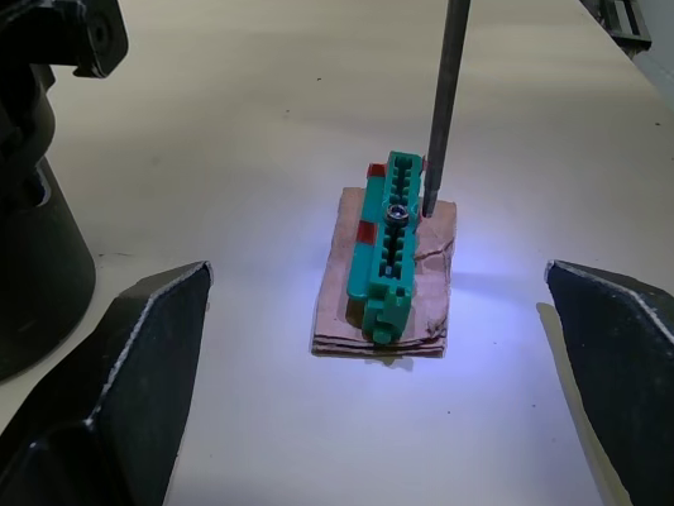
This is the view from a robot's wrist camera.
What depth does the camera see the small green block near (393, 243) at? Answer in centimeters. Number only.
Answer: 9.9
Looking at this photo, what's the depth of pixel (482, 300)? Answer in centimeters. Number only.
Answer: 10.9
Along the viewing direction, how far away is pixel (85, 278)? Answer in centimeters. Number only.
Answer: 10.4
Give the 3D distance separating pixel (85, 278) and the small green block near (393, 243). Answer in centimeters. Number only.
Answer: 6.5
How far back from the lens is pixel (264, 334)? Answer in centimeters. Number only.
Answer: 10.3
